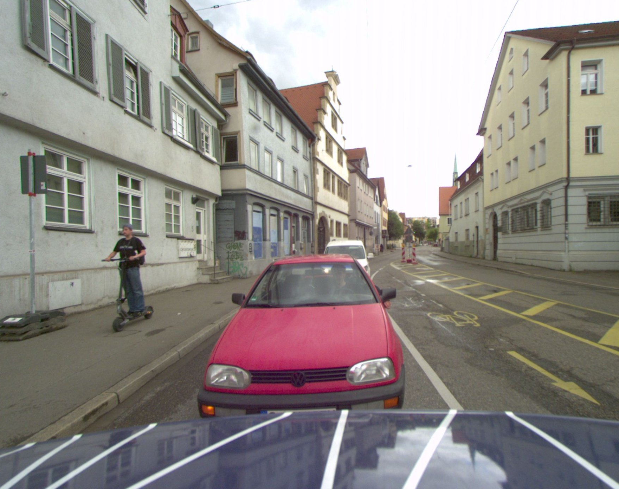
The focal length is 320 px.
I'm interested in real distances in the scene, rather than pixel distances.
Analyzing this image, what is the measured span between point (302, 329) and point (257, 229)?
13225 millimetres

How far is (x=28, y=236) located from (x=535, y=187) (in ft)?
68.8

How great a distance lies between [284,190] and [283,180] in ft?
2.16

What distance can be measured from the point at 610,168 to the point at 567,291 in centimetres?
834

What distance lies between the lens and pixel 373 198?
4711cm

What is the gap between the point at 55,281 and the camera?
6810mm

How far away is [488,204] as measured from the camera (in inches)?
975

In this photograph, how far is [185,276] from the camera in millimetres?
11643

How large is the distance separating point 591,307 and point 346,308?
738cm

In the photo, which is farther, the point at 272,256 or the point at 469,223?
the point at 469,223

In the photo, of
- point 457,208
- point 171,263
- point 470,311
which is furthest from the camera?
point 457,208

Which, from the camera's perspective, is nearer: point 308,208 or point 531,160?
point 531,160

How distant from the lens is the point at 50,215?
7.01 m

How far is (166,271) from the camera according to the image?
10.6 metres

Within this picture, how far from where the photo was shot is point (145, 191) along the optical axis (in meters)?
9.86

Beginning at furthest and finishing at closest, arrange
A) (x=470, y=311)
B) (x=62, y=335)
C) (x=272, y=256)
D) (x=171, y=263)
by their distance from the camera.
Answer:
(x=272, y=256)
(x=171, y=263)
(x=470, y=311)
(x=62, y=335)

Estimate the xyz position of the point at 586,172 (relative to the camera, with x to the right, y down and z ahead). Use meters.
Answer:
(13.22, -3.42, 13.81)

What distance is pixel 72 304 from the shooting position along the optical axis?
716 cm

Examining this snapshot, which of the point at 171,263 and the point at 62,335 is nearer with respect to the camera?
the point at 62,335

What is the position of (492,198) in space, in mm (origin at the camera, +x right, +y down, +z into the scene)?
(14500, -3575, 23667)

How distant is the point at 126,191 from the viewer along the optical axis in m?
9.22

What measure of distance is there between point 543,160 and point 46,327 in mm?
20971

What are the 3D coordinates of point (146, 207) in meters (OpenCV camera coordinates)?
(-4.60, -1.06, 9.86)
